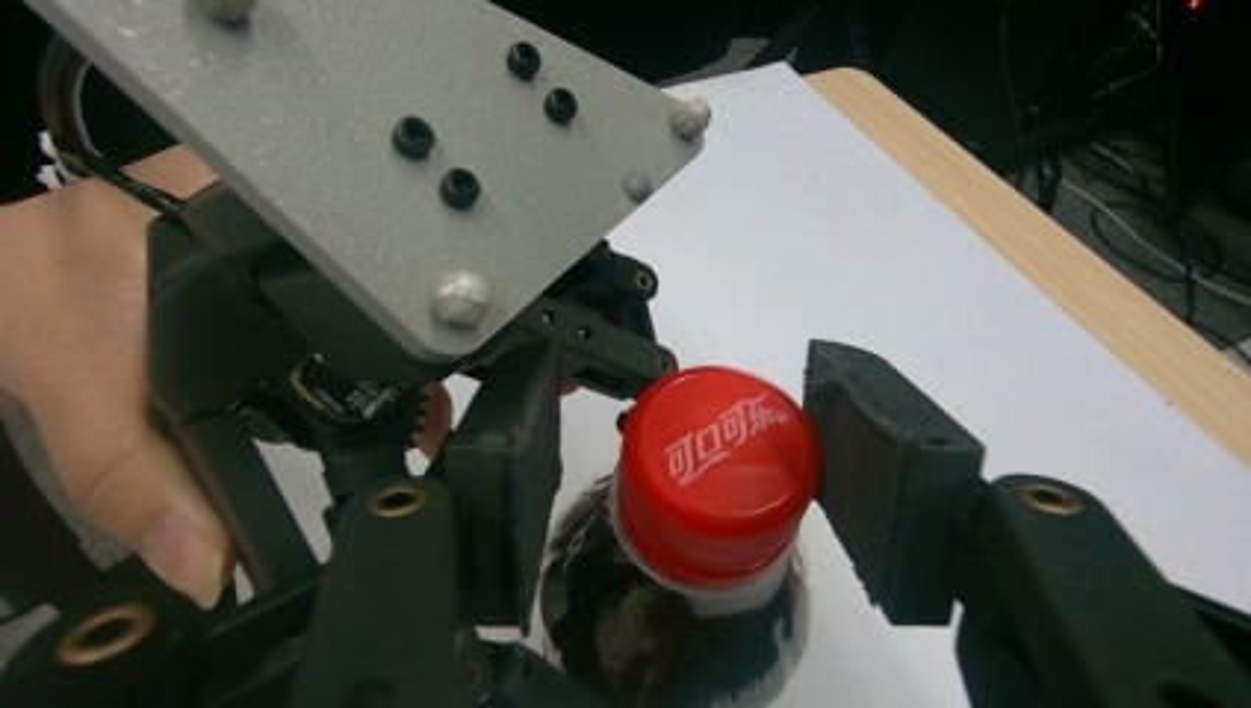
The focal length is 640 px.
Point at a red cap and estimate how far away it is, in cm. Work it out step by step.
Position in the image: (718, 473)
Endpoints: (621, 458), (799, 520)
Size in the image = √((799 − 621)² + (520 − 458)²) = 188 px
Real size ≈ 2.8 cm
Depth = focal length × real size / size in the image = 640 × 2.8 / 188 = 9.5 cm
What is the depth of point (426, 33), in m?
0.064
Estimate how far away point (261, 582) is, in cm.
8.4
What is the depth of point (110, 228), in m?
0.107
